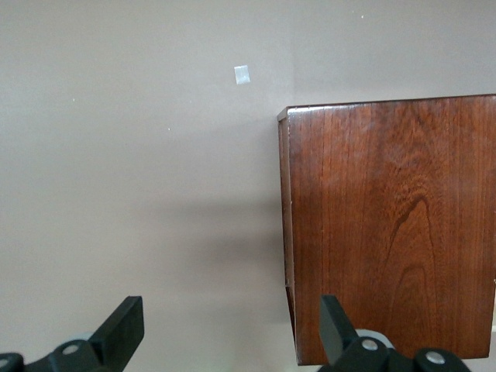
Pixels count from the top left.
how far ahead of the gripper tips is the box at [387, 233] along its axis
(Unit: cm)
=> 20.3 cm.
